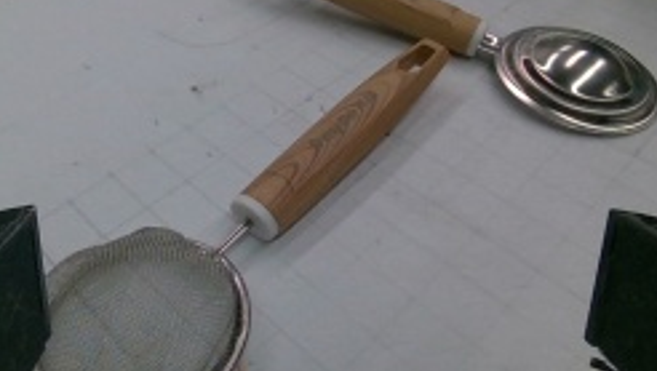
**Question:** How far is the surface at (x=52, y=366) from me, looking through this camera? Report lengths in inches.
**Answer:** About 7 in.

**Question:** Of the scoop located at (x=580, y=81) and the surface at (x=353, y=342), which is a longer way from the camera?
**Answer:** The scoop located at (x=580, y=81).

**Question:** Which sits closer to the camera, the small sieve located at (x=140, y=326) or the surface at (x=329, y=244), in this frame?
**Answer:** The small sieve located at (x=140, y=326).

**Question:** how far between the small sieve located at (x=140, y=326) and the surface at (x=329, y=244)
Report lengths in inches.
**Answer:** About 3 in.

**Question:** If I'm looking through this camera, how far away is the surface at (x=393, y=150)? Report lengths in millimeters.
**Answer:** About 244 mm.

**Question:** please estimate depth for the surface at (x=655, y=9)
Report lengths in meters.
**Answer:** About 0.33 m.

